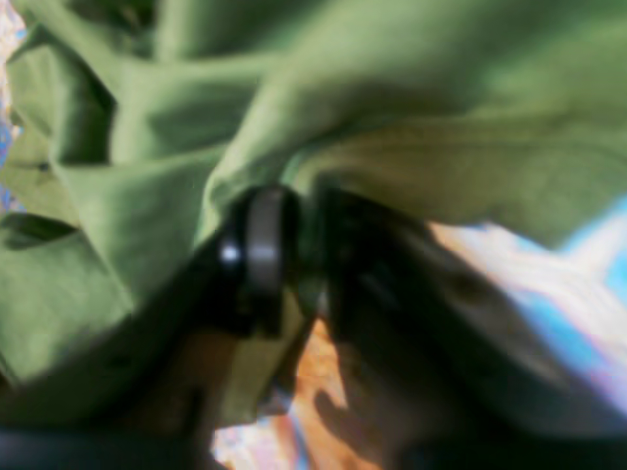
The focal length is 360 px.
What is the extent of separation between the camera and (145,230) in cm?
12.4

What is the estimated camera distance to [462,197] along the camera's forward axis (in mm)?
88

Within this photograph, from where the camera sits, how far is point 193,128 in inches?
4.59

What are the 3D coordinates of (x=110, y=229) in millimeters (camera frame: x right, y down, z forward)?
(-71, -2, 121)

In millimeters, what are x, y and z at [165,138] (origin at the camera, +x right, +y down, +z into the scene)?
(-49, -32, 117)

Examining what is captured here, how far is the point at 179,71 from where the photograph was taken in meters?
0.108

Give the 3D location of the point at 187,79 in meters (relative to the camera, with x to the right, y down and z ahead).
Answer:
(-0.039, -0.048, 0.109)

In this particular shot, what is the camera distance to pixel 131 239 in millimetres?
124

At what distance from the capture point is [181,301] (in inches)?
2.79

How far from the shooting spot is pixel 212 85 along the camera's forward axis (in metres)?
0.109

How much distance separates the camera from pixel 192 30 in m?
0.104

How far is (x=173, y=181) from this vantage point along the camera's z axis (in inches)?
4.73
